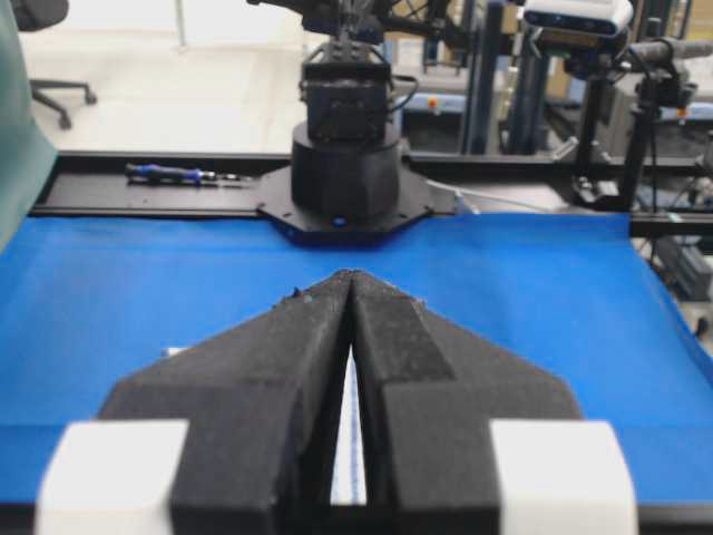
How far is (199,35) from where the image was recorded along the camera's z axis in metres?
5.148

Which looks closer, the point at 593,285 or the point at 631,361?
the point at 631,361

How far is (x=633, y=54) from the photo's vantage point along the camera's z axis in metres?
0.773

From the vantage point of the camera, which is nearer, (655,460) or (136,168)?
(655,460)

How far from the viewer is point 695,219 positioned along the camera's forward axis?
822 mm

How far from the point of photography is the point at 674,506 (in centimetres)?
8.4

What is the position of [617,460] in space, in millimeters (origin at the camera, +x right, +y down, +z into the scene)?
(34, 25, 89)

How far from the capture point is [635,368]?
0.099 meters

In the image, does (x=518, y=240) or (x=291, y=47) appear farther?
(x=291, y=47)

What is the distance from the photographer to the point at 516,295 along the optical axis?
2.271 feet

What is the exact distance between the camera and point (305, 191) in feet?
2.603

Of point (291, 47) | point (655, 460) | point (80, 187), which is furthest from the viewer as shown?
point (291, 47)

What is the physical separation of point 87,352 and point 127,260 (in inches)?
26.13

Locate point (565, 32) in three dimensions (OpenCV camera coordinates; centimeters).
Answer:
(24.0, -25.0, 76.8)

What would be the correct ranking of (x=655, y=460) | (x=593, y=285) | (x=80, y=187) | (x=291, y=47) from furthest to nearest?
(x=291, y=47) → (x=80, y=187) → (x=593, y=285) → (x=655, y=460)

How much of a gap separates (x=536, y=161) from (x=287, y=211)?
365mm

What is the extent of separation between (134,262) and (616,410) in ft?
2.285

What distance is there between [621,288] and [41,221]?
25.09 inches

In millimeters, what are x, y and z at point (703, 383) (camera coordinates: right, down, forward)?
(47, 16, 92)

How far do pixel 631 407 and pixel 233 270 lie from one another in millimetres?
656

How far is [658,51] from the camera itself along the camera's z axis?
79.4cm

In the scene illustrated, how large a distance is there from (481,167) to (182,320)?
864mm

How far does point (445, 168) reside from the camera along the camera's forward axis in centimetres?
94.5
